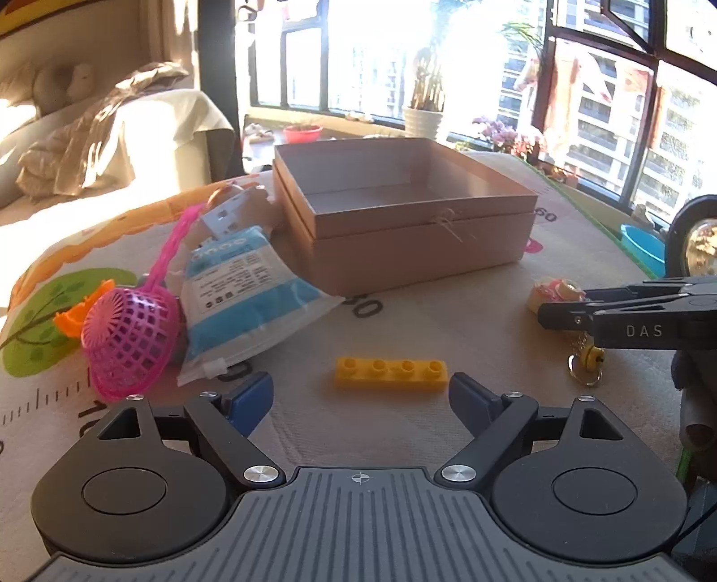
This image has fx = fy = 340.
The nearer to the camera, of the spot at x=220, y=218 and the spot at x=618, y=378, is the spot at x=618, y=378.
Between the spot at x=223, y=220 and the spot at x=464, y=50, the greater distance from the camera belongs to the spot at x=464, y=50.
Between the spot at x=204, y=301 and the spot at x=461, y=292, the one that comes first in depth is the spot at x=204, y=301.
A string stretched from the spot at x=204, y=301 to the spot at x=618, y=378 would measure 28.2 cm.
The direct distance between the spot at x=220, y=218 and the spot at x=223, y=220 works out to 0.3 cm.
